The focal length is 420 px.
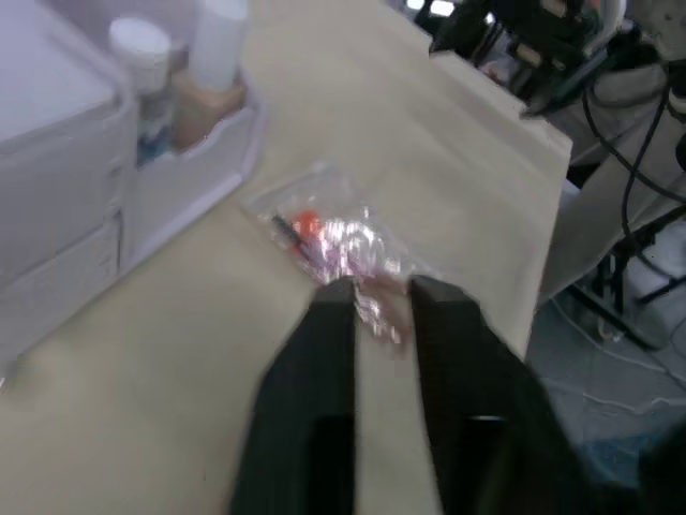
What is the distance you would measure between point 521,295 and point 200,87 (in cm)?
32.0

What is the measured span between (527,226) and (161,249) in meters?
0.38

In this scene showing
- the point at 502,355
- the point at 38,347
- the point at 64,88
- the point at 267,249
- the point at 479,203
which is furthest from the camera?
the point at 479,203

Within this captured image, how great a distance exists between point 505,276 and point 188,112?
30.8 centimetres

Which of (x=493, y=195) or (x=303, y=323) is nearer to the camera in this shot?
(x=303, y=323)

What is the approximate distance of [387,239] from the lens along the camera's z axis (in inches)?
14.26

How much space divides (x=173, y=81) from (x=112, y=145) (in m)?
0.09

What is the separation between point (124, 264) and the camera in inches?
9.17

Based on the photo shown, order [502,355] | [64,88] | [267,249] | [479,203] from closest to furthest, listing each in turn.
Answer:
[502,355] → [64,88] → [267,249] → [479,203]

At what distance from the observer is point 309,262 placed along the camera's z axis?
0.31 metres

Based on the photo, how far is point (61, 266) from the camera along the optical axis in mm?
177

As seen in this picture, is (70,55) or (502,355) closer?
(502,355)

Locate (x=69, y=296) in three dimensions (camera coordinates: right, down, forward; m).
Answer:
(-0.128, 0.020, 0.197)

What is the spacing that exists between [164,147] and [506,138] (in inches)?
19.39

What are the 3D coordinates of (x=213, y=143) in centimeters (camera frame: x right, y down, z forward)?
(-7.5, -6.5, 24.9)

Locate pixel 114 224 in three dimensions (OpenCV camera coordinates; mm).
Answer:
(-106, -14, 197)

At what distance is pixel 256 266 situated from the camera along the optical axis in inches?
11.58

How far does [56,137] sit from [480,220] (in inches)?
15.20

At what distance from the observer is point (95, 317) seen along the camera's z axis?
23.0cm

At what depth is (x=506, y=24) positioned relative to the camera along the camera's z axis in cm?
27.7

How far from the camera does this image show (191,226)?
0.29 m

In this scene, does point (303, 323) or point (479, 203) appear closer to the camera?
point (303, 323)

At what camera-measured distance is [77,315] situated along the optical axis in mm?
226
